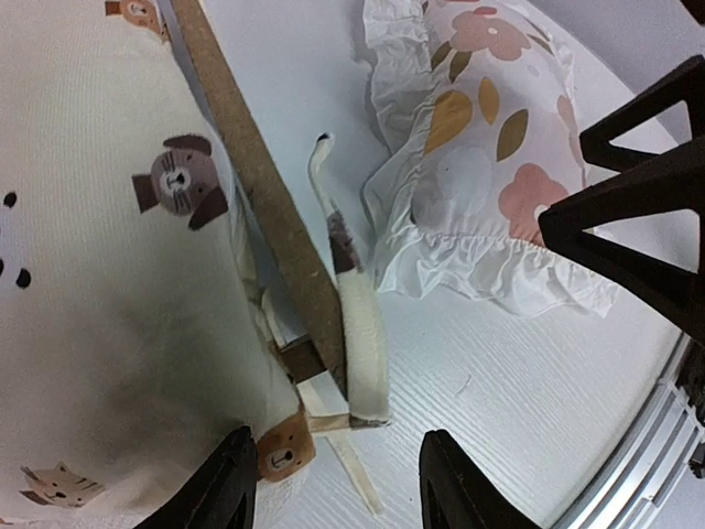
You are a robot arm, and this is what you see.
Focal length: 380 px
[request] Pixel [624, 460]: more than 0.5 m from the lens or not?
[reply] No
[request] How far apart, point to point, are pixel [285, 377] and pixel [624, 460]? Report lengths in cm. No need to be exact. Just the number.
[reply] 30
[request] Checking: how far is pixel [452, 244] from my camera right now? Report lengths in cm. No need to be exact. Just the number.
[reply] 22
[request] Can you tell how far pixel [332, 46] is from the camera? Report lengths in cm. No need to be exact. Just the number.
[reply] 31
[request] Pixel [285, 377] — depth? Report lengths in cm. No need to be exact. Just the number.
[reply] 10
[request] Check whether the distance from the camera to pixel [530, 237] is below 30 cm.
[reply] Yes
